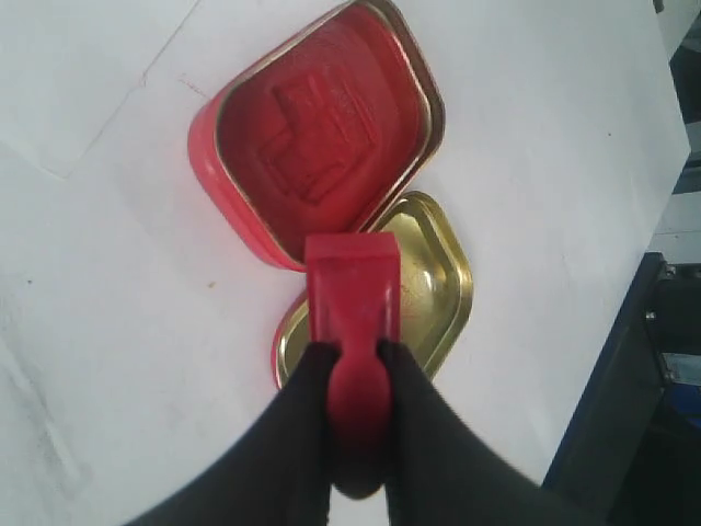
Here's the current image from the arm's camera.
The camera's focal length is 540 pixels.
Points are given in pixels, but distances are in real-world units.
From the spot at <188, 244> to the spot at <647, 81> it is 553 millimetres.
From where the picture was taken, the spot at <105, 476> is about 173 millimetres away.
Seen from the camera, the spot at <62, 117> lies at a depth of 174 millimetres.
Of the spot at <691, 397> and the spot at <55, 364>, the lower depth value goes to the spot at <55, 364>.
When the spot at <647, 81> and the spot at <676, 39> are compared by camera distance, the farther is the spot at <676, 39>.
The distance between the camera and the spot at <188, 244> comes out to 198 millimetres.
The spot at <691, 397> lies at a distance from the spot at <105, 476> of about 504 millimetres.
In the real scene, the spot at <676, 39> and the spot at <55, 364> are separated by 759 millimetres, point to point.
